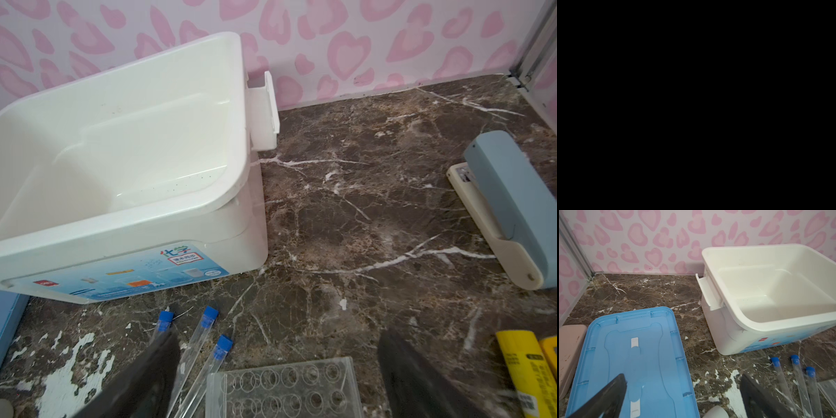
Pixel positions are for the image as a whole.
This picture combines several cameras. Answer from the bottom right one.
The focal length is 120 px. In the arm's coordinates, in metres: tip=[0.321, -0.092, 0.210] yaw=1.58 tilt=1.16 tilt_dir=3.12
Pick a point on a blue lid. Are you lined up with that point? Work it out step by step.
Blue lid: pixel (635, 357)
Spot straight below the gripper: (675, 404)
Error right in the image ≈ -0.103 m
Error up in the image ≈ 0.091 m
Image right, in the arm's axes = (cos(yaw), sin(yaw)) = (cos(1.58), sin(1.58)) = (-0.009, 1.000)
Image up, in the arm's axes = (-sin(yaw), cos(yaw)) = (-1.000, -0.009)
Move = error right × image right + error up × image up = -0.103 × (-0.009, 1.000) + 0.091 × (-1.000, -0.009) = (-0.090, -0.104) m
Target = tip + move = (0.321, -0.092) + (-0.090, -0.104) = (0.231, -0.196) m
Length of the move = √((-0.090)² + (-0.104)²) = 0.138 m
Lined up (within 0.02 m)? 0.138 ≥ 0.02, so no
